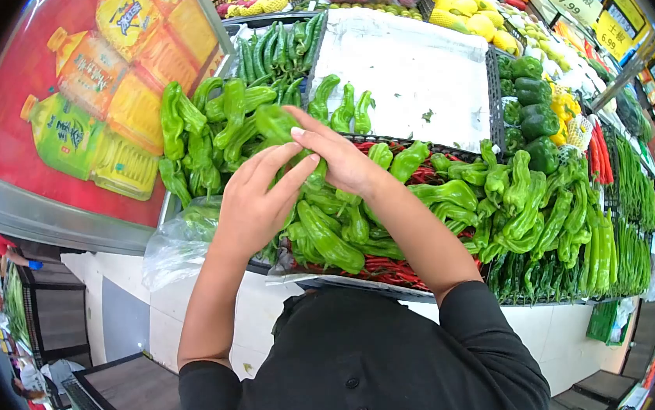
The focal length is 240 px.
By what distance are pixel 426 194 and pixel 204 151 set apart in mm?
406

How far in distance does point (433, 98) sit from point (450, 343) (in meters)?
0.61

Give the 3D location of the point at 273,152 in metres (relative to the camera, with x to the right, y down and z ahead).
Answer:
(-0.057, -0.055, 0.243)

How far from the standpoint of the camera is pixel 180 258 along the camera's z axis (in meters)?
0.34

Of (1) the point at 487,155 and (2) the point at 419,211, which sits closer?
(2) the point at 419,211

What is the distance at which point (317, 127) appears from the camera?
0.29m

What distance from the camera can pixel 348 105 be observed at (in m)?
0.58

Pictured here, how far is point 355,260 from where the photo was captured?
18.81 inches

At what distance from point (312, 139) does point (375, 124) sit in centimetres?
39.6

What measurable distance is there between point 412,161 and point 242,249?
13.87 inches

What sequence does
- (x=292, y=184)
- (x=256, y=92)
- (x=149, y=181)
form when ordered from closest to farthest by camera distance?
1. (x=292, y=184)
2. (x=149, y=181)
3. (x=256, y=92)

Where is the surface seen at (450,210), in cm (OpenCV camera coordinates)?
(23.7, 0.9, 42.0)

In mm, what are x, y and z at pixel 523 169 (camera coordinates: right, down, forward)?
(377, -71, 346)

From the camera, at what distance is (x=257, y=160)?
0.811 feet

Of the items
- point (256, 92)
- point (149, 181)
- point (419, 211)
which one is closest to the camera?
point (419, 211)

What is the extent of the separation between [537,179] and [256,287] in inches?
58.07

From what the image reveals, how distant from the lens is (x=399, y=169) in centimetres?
44.1

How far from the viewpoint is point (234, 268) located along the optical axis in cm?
26.9

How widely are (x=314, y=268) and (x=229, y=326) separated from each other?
0.30 metres

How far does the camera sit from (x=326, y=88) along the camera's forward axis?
597 millimetres

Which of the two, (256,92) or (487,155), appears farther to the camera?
(256,92)

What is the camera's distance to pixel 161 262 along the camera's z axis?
1.121 feet
